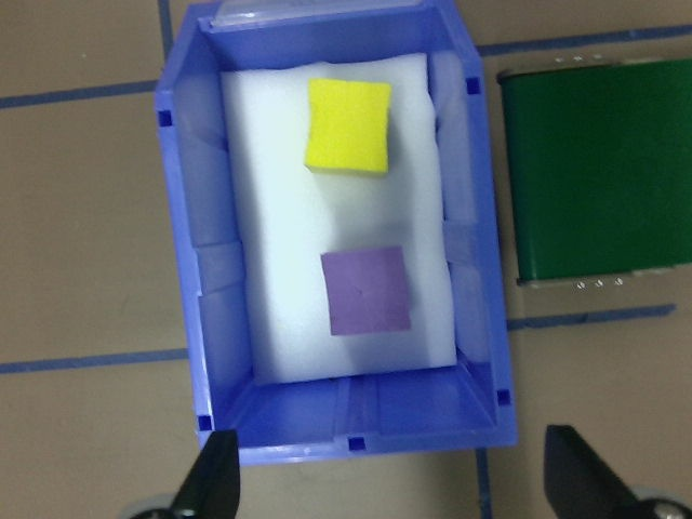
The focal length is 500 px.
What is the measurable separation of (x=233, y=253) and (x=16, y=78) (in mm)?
271

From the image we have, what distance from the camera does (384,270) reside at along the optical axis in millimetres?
357

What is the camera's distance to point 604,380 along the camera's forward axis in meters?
0.449

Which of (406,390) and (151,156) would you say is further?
(151,156)

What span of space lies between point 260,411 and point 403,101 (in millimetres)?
270

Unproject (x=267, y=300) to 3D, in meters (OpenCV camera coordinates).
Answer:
(-0.069, 0.034, 0.420)

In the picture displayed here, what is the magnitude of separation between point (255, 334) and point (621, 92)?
33.9 cm

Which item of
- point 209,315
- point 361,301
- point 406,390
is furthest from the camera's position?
point 406,390

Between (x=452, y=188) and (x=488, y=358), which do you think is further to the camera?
(x=452, y=188)

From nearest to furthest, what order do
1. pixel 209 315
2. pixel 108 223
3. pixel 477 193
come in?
1. pixel 477 193
2. pixel 209 315
3. pixel 108 223

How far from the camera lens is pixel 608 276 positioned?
37.3 centimetres

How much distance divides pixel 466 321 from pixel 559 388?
14.6cm

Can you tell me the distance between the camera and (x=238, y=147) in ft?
1.360

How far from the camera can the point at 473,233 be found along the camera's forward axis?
32.1 cm

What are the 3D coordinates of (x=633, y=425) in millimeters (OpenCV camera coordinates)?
(255, 149, 450)

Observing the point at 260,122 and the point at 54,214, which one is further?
the point at 54,214

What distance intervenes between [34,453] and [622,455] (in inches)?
21.57

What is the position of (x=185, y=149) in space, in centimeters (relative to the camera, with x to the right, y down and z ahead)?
(-10.7, -7.2, 32.4)

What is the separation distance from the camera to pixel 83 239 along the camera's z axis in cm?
45.9

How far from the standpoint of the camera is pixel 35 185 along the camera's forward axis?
45.7 cm

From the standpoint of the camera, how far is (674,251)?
37.0 centimetres

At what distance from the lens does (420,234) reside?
16.32 inches

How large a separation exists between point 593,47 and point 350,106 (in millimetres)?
238
